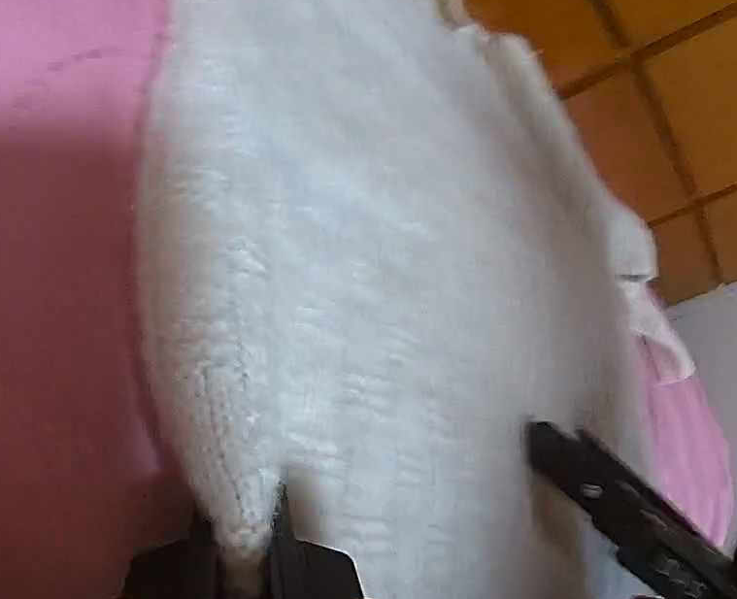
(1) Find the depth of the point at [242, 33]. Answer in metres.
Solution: 0.200 m
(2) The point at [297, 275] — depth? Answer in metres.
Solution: 0.165 m
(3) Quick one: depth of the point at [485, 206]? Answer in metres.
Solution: 0.311 m
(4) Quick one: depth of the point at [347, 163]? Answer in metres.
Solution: 0.216 m
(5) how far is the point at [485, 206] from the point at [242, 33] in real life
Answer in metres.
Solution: 0.160 m
